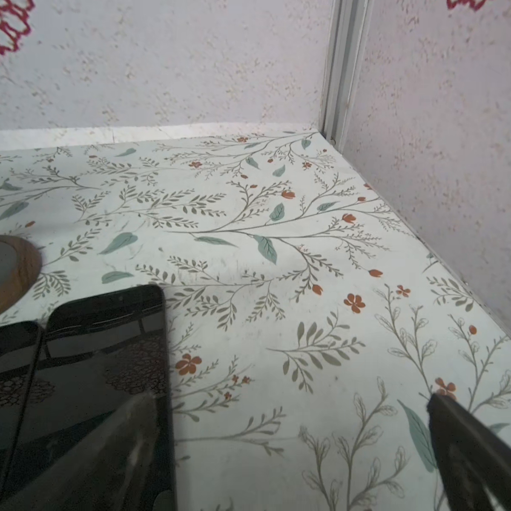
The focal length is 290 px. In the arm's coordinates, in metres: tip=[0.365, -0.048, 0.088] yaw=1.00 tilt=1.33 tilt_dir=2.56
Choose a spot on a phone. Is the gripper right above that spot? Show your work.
Phone: pixel (101, 364)
Spot straight below the gripper: (284, 477)
Offset right in the image: about -0.110 m
Offset up in the image: about 0.048 m
Image right, in the arm's axes = (cos(yaw), sin(yaw)) = (cos(1.00), sin(1.00)) = (0.540, 0.841)
Image up, in the arm's axes = (-sin(yaw), cos(yaw)) = (-0.841, 0.540)
Move = offset right * image right + offset up * image up = -0.110 * (0.540, 0.841) + 0.048 * (-0.841, 0.540) = (-0.100, -0.067) m
Goal = tip + move = (0.365, -0.048) + (-0.100, -0.067) = (0.265, -0.115) m
Length of the move = sqrt((-0.100)^2 + (-0.067)^2) = 0.120 m
Lined up (within 0.02 m)? 0.120 >= 0.02, so no
